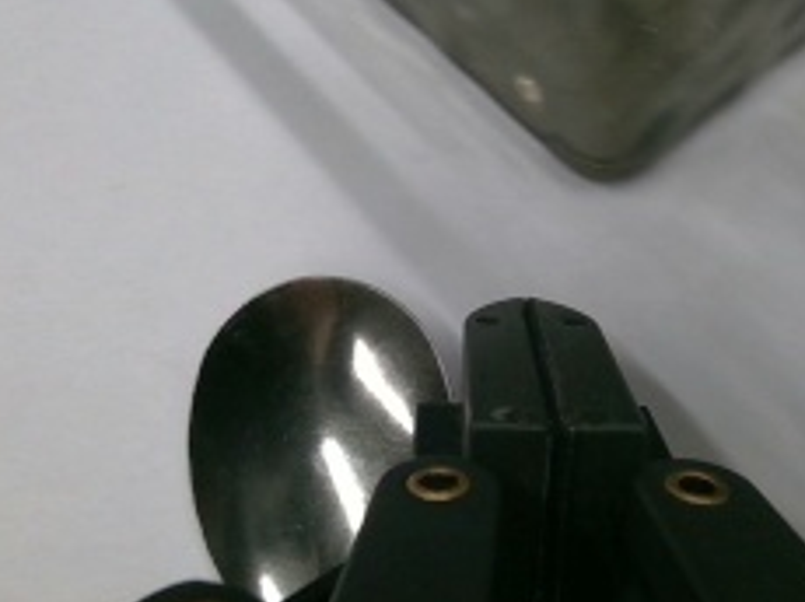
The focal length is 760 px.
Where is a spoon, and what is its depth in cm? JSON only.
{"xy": [320, 369], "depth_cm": 9.4}
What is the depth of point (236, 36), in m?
0.15
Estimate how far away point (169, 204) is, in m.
0.13
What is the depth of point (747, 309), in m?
0.12
